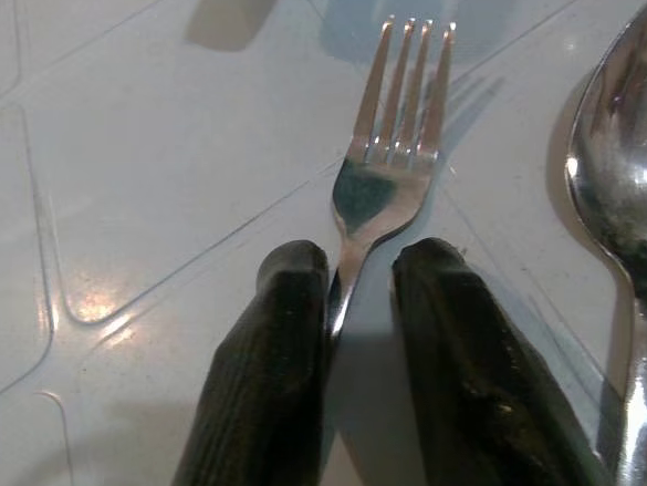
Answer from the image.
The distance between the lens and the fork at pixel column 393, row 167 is one hundred eleven millimetres.
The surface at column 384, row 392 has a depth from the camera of ninety millimetres.
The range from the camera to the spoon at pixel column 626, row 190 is ninety-five millimetres.
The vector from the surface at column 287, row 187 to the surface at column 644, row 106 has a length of eighty-two millimetres.
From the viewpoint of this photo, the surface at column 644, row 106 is ninety-seven millimetres away.
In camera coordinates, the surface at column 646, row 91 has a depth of ninety-eight millimetres.
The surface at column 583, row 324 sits ninety-two millimetres from the camera.
